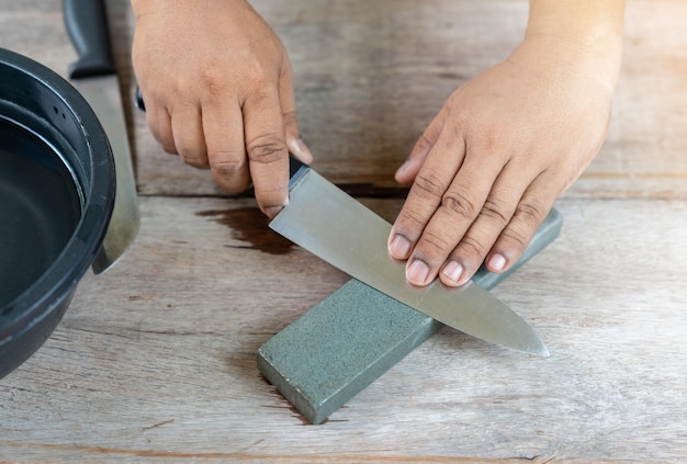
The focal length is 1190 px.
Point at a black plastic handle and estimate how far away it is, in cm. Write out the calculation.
Pixel: (293, 161)
Edges: (137, 98), (304, 172)
Span in the image = √((304 − 137)² + (172 − 98)²) = 183 px
Physical span ≈ 11.0 cm
Distance from the camera = focal length × physical span / span in the image = 1190 × 11.0 / 183 = 71.5 cm
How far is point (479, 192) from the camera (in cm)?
70.8
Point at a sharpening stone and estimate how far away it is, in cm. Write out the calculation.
Pixel: (357, 339)
Edges: (271, 383), (561, 225)
Span in the image = √((561 − 271)² + (383 − 225)²) = 330 px
Physical span ≈ 18.3 cm
Distance from the camera = focal length × physical span / span in the image = 1190 × 18.3 / 330 = 66.0 cm
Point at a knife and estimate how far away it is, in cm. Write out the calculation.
Pixel: (384, 273)
Edges: (290, 199), (547, 354)
Span in the image = √((547 − 290)² + (354 − 199)²) = 300 px
Physical span ≈ 17.7 cm
Distance from the camera = focal length × physical span / span in the image = 1190 × 17.7 / 300 = 70.2 cm
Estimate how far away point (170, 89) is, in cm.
72.3
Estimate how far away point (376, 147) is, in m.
0.789
